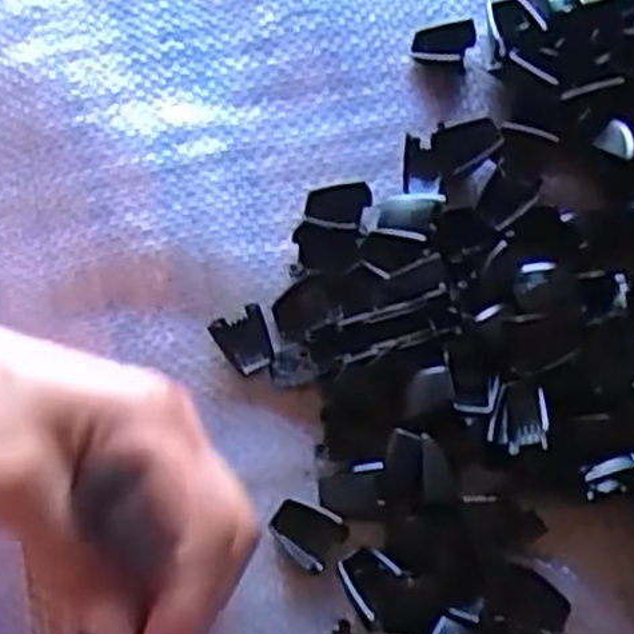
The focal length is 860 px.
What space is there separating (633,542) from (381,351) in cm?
10.3

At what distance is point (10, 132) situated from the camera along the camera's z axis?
1.057ft

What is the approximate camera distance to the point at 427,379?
288mm

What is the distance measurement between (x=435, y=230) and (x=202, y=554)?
0.145 metres

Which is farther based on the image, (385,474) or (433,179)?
(433,179)

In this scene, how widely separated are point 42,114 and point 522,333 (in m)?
0.194

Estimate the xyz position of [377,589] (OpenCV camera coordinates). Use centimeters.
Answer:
(1.9, 8.8, 28.1)

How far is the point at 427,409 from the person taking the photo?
11.23 inches

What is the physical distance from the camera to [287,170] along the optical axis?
32.5cm

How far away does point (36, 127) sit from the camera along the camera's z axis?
12.70 inches

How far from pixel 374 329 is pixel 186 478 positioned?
9.4 cm

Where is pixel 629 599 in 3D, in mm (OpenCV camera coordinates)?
(100, 92, 287)

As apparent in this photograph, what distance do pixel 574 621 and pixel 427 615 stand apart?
4.6 cm

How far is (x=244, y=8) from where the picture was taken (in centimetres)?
34.1

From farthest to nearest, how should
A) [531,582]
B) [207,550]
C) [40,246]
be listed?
[40,246] → [531,582] → [207,550]

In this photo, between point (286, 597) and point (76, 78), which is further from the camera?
point (76, 78)

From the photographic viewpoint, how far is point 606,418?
11.16 inches

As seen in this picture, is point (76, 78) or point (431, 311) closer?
point (431, 311)

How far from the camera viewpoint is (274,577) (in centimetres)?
28.3

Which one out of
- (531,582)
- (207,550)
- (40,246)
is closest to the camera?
(207,550)

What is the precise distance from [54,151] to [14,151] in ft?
0.050

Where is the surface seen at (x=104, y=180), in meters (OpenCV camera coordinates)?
(-0.079, -0.050, 0.316)

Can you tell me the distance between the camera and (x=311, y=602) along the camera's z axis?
0.281 metres
